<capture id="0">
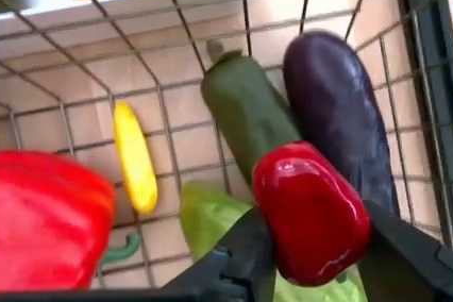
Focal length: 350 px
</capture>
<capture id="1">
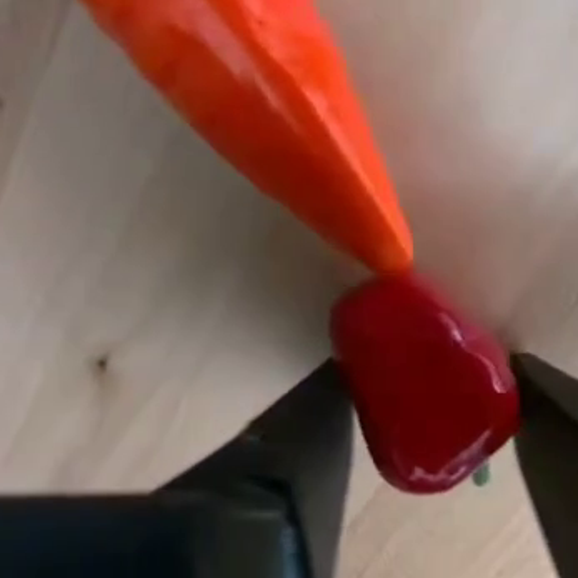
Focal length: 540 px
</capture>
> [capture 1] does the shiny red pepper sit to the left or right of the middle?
right
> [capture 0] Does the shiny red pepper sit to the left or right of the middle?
left
